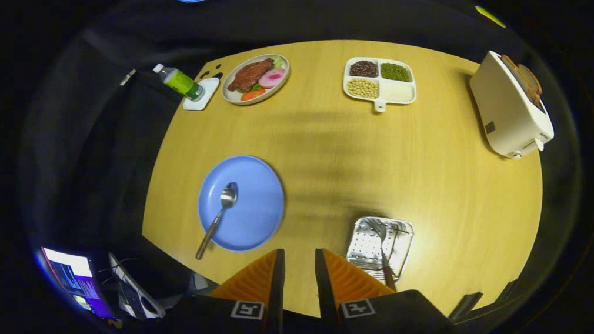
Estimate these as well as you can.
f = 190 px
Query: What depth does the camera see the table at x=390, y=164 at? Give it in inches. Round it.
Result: approximately 12 in
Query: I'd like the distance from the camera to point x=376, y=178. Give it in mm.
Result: approximately 308 mm
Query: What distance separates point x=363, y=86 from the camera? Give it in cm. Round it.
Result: approximately 36 cm
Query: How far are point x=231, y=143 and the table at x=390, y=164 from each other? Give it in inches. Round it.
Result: approximately 14 in
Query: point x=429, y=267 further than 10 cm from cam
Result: yes
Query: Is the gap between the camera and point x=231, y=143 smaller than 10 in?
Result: no
